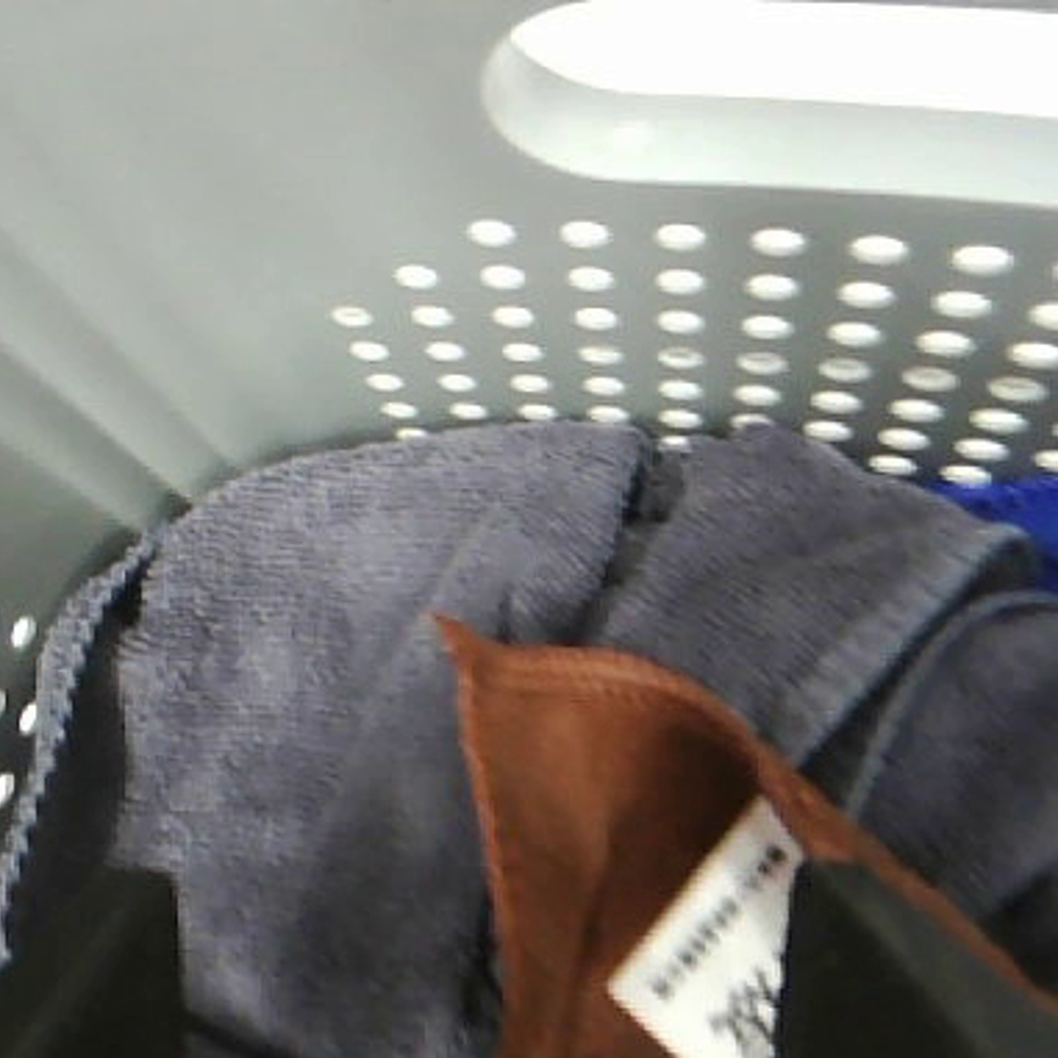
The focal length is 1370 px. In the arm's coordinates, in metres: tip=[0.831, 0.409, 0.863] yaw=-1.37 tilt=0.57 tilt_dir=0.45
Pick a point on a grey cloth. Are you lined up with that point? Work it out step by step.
Grey cloth: pixel (317, 698)
Spot straight below the gripper: (504, 950)
Error right in the image ≈ -0.030 m
Error up in the image ≈ 0.030 m
Image right, in the arm's axes = (cos(yaw), sin(yaw)) = (cos(-1.37), sin(-1.37)) = (0.199, -0.980)
Image up, in the arm's axes = (-sin(yaw), cos(yaw)) = (0.980, 0.199)
Move = error right × image right + error up × image up = -0.030 × (0.199, -0.980) + 0.030 × (0.980, 0.199) = (0.023, 0.035) m
Target = tip + move = (0.831, 0.409) + (0.023, 0.035) = (0.854, 0.444) m
Length of the move = √(0.023² + 0.035²) = 0.042 m
Lined up (within 0.02 m)? 0.042 ≥ 0.02, so no
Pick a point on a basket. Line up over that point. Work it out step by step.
Basket: pixel (12, 279)
Spot straight below the gripper: (504, 950)
Error right in the image ≈ -0.051 m
Error up in the image ≈ 0.070 m
Image right, in the arm's axes = (cos(yaw), sin(yaw)) = (cos(-1.37), sin(-1.37)) = (0.199, -0.980)
Image up, in the arm's axes = (-sin(yaw), cos(yaw)) = (0.980, 0.199)
Move = error right × image right + error up × image up = -0.051 × (0.199, -0.980) + 0.070 × (0.980, 0.199) = (0.058, 0.064) m
Target = tip + move = (0.831, 0.409) + (0.058, 0.064) = (0.889, 0.473) m
Length of the move = √(0.058² + 0.064²) = 0.086 m
Lined up to begin with (within 0.02 m)? 0.086 ≥ 0.02, so no
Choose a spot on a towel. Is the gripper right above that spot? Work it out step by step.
Towel: pixel (565, 837)
Spot straight below the gripper: (504, 950)
Error right in the image ≈ 0.006 m
Error up in the image ≈ 0.012 m
Image right, in the arm's axes = (cos(yaw), sin(yaw)) = (cos(-1.37), sin(-1.37)) = (0.199, -0.980)
Image up, in the arm's axes = (-sin(yaw), cos(yaw)) = (0.980, 0.199)
Move = error right × image right + error up × image up = 0.006 × (0.199, -0.980) + 0.012 × (0.980, 0.199) = (0.013, -0.003) m
Target = tip + move = (0.831, 0.409) + (0.013, -0.003) = (0.844, 0.406) m
Length of the move = √(0.013² + (-0.003)²) = 0.013 m
Lined up (within 0.02 m)? 0.013 < 0.02, so yes
